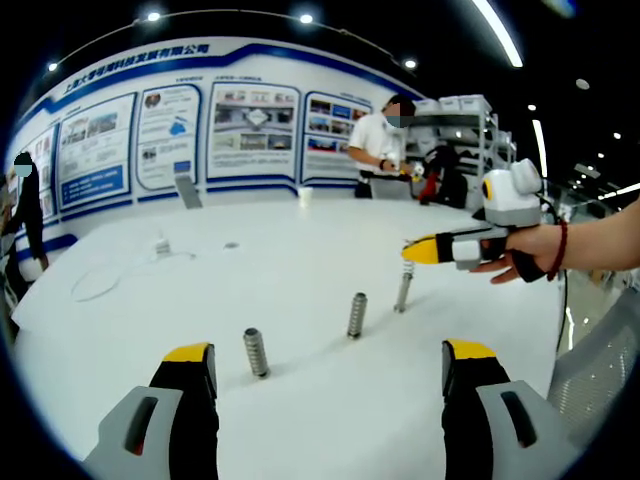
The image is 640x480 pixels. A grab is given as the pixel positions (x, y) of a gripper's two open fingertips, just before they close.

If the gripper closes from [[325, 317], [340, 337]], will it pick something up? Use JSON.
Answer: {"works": false, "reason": "misses"}

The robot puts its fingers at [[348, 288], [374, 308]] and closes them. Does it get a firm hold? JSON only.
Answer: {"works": false, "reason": "misses"}

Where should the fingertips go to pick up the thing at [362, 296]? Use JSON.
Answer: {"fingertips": [[348, 310], [365, 327]]}

